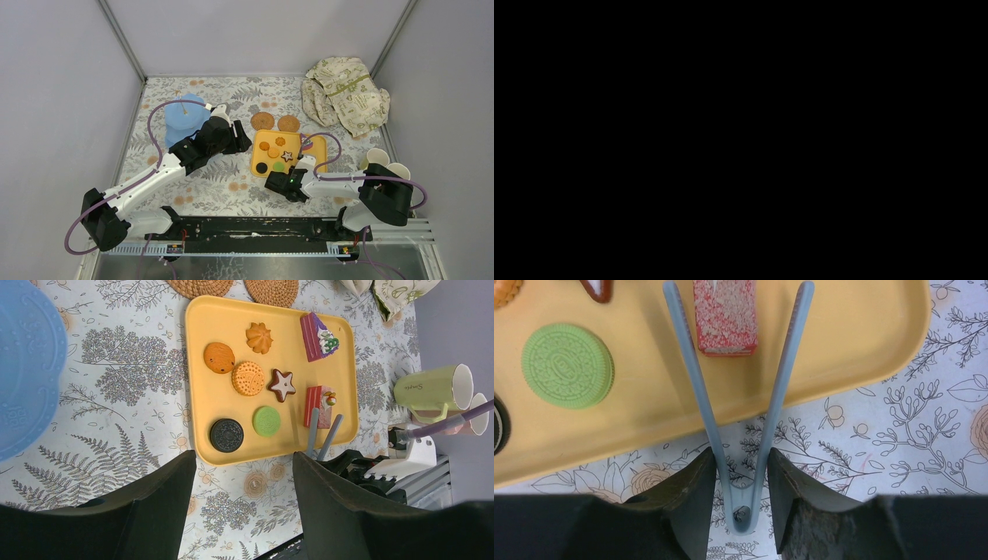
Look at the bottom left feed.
left/right distance from the fingertips to the yellow tray located at (286, 321)
I need it in m. -> 0.061 m right
How far must the fingertips go to be at the light-blue three-tier stand located at (23, 368)? I need it in m. -> approx. 0.243 m
Along the gripper's pointing direction, would the yellow tray located at (286, 321) lie beyond a 0.13 m advance? -> yes
